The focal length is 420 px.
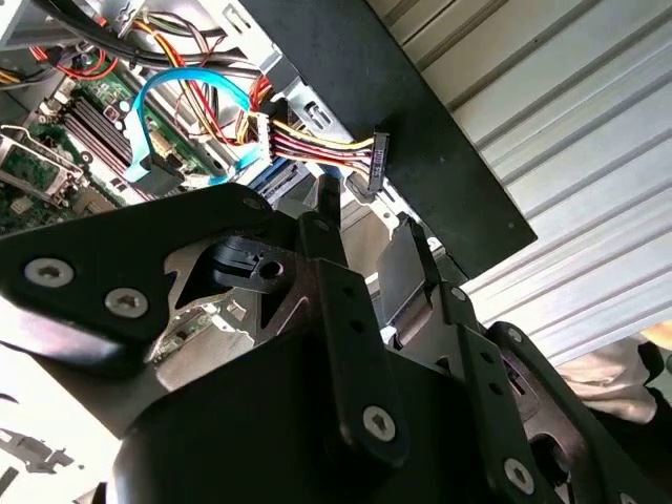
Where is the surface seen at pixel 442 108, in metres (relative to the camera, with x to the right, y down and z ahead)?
(0.042, -0.055, 0.161)

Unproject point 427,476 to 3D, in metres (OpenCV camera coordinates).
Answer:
(0.015, 0.037, 0.067)

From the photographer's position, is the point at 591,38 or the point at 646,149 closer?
the point at 591,38

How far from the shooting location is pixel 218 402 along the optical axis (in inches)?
2.47

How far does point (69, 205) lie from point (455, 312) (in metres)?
0.41

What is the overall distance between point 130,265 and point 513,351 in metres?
0.10

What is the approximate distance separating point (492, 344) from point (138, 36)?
11.95 inches

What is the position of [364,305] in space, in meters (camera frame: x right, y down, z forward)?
(0.006, 0.012, 0.088)

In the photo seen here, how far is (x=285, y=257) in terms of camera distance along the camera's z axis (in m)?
0.11

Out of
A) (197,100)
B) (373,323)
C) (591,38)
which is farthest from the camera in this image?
(591,38)

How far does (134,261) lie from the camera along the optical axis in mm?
77

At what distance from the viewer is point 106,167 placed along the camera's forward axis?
1.207 ft

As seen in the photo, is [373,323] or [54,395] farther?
[373,323]

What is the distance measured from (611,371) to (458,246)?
25.68 inches

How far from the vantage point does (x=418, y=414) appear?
77mm

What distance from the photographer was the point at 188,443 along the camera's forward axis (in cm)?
5.6

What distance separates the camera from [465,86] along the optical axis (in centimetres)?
31.7

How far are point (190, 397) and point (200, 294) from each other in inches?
1.98

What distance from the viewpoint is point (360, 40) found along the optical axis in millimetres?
152

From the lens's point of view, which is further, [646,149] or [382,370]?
[646,149]

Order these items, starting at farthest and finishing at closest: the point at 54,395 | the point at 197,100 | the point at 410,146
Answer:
the point at 197,100, the point at 410,146, the point at 54,395

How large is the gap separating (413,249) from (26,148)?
366 mm

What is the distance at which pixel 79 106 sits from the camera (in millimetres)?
335
